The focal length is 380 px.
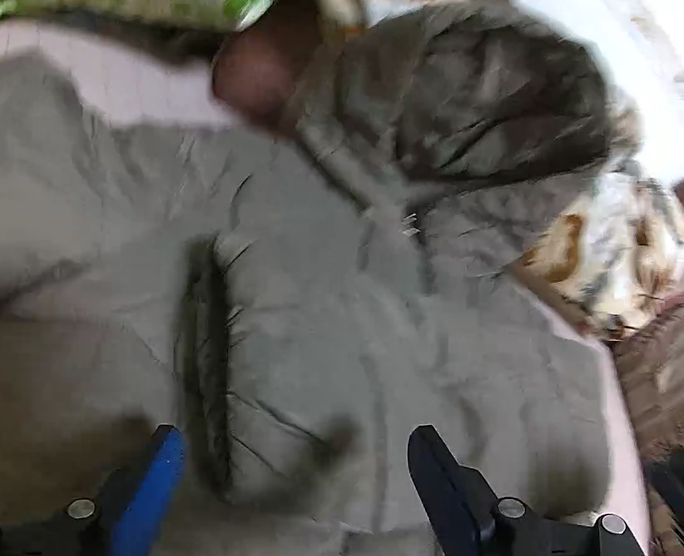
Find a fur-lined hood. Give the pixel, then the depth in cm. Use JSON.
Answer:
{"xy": [479, 101], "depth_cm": 29.1}

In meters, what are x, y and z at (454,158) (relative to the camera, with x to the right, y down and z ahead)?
(0.111, -0.118, 0.350)

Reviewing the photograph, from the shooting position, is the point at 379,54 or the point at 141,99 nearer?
the point at 379,54

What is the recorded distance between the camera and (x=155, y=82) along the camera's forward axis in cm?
31.4

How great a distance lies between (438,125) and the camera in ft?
1.04

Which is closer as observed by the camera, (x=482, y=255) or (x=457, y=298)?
(x=457, y=298)

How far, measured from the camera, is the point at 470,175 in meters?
0.36

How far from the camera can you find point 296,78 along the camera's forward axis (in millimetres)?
372

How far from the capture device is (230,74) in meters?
0.38

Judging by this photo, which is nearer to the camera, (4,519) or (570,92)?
(4,519)

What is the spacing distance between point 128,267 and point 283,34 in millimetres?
320

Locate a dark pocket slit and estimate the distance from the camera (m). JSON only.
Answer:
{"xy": [207, 363], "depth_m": 0.149}

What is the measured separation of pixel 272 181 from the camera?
26.6cm

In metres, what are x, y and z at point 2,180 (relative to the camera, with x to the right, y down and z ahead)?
(-0.150, -0.052, 0.118)

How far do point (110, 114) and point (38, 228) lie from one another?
0.599 feet

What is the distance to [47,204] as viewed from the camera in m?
0.13

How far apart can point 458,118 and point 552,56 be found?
10.7 centimetres

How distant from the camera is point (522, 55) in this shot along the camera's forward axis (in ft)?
0.80

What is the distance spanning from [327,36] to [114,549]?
397 mm

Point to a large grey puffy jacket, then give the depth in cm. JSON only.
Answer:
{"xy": [101, 262], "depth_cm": 14.7}
